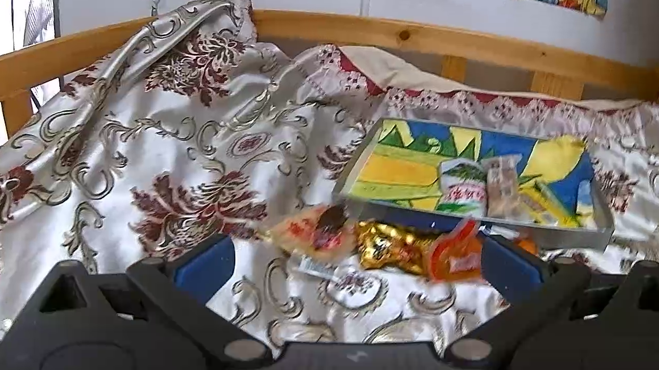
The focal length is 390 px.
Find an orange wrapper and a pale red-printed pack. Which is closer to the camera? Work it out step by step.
Orange wrapper: at (451, 255), depth ≈ 34.7 cm
Pale red-printed pack: at (311, 231), depth ≈ 38.6 cm
Compare the depths: 34.7 < 38.6
Closer to the camera: orange wrapper
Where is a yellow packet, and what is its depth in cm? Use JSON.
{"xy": [544, 207], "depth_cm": 45.0}
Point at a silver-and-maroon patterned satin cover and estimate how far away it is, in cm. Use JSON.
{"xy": [163, 158], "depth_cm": 42.6}
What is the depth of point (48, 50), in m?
0.391
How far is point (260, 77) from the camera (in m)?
0.632
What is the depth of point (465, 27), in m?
0.777
